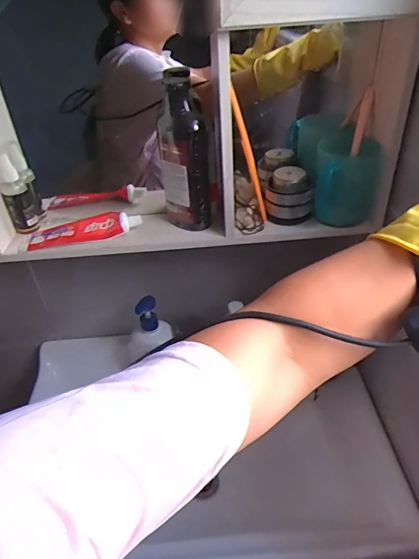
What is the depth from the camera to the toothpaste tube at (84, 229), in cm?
61.2
